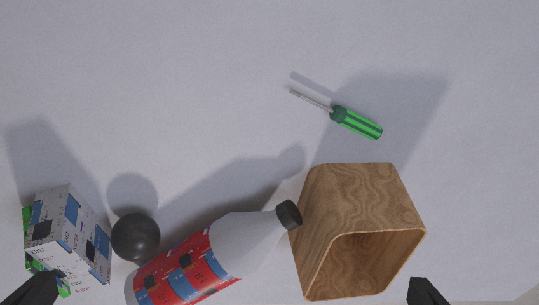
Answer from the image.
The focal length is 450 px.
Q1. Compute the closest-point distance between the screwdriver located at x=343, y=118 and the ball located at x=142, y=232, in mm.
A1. 194 millimetres

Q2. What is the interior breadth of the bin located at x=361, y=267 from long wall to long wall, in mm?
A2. 95 millimetres

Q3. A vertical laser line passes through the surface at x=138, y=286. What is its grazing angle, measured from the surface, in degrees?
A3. 12 deg

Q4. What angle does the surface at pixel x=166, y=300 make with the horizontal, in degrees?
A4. 27 deg

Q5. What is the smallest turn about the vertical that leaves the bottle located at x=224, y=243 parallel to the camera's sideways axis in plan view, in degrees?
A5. 36 deg

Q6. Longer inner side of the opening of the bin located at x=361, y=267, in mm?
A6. 131 millimetres

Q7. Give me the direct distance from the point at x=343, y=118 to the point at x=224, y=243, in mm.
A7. 172 millimetres

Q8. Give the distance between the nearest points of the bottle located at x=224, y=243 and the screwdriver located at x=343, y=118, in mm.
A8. 98 millimetres

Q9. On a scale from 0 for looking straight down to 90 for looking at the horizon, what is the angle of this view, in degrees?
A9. 48 deg

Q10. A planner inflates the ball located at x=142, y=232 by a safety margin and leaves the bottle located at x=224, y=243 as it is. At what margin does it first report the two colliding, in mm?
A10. 25 millimetres

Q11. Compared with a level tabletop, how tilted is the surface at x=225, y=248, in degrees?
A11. 58 deg

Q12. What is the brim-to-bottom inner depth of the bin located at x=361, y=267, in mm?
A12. 82 millimetres

